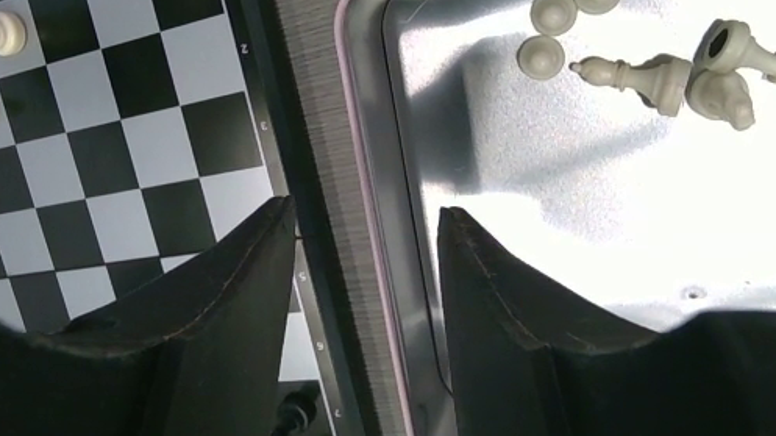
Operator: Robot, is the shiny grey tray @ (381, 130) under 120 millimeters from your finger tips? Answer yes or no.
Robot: Yes.
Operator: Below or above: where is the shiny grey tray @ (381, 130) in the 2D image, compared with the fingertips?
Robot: Above.
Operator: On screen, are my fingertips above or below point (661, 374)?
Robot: Above.
